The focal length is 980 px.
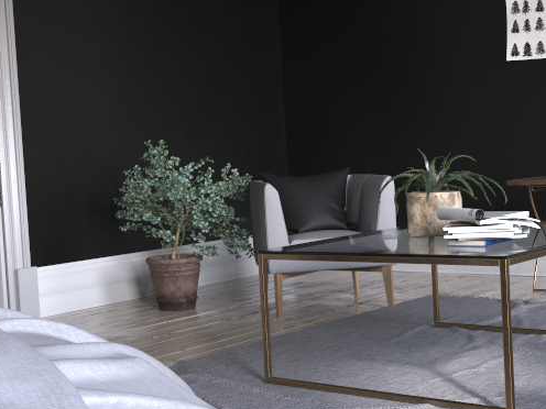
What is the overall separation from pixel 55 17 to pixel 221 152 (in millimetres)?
1862

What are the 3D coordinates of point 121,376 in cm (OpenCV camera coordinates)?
(-27, 30, 169)

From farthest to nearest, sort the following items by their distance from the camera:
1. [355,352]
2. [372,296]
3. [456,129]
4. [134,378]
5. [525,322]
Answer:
[456,129] → [372,296] → [525,322] → [355,352] → [134,378]

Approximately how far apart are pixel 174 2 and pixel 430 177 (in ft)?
12.0

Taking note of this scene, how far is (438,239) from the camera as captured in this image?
13.7 feet

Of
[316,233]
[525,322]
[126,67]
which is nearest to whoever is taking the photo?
[525,322]

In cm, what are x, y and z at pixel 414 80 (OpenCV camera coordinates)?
(108, -95, 758)

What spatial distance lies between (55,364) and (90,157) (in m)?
5.16

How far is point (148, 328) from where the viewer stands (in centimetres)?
566

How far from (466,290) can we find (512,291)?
0.30 metres

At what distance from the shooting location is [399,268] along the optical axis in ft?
25.4

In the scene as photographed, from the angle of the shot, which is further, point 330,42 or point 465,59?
point 330,42

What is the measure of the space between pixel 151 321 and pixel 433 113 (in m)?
2.89

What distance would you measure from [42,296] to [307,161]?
112 inches

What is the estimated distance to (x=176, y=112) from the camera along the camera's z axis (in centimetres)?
733

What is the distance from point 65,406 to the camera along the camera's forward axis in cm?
147

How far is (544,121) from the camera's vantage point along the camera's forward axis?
22.9 feet

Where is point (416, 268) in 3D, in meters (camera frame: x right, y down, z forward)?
(1.10, 0.50, 7.64)

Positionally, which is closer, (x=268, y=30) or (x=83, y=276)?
(x=83, y=276)

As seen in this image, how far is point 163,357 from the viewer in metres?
4.76

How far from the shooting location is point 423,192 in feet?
14.5

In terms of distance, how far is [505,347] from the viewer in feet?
11.2

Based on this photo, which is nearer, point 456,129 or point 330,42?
point 456,129
